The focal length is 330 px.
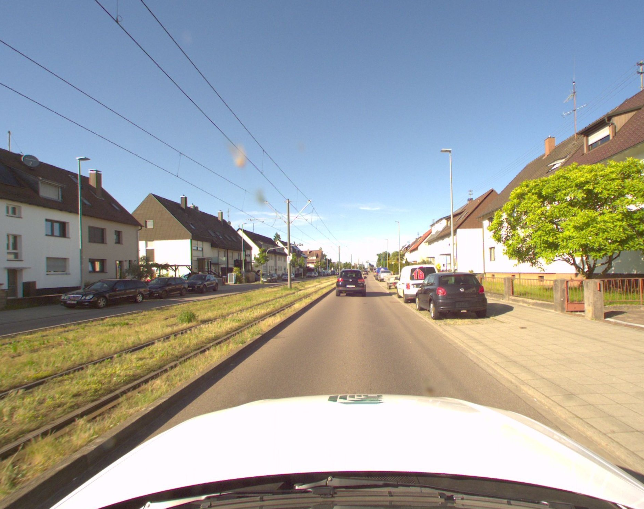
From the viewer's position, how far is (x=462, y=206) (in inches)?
2009

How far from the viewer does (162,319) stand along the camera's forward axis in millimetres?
11979

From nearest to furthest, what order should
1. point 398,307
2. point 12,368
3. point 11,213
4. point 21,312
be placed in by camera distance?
1. point 12,368
2. point 398,307
3. point 21,312
4. point 11,213

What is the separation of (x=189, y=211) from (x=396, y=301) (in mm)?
48049

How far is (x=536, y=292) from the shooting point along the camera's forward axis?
42.2 ft

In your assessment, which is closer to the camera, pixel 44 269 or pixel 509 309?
pixel 509 309

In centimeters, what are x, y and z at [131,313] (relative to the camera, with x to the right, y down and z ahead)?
(-825, 260, 1534)

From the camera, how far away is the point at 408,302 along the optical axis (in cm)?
1563

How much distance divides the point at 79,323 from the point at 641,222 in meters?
18.7

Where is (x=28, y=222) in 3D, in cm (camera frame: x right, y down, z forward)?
(-2019, -208, 2518)

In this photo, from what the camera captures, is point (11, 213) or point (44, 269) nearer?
point (11, 213)

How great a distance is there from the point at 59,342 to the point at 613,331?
1240 centimetres

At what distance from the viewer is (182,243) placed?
47.1 m

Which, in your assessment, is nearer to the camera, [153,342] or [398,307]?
[153,342]

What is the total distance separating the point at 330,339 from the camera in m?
7.58

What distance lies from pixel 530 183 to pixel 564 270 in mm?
8457

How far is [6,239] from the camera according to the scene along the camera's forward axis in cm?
2365

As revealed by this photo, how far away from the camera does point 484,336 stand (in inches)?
277

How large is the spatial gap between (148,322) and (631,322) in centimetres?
1357

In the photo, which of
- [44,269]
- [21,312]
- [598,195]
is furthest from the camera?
[44,269]

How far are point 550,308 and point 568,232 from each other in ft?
8.00

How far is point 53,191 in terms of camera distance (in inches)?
1107

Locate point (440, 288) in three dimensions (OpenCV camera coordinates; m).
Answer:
(3.66, 1.04, 9.91)
